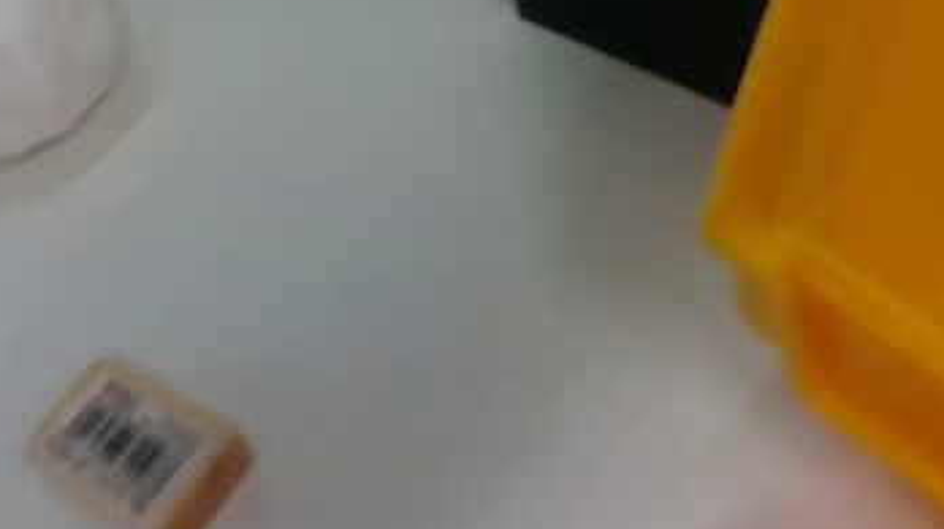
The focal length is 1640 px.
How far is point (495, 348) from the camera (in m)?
0.29
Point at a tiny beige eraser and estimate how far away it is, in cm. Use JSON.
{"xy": [126, 443], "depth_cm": 28.3}
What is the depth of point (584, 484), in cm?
27.8
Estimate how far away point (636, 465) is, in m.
0.28
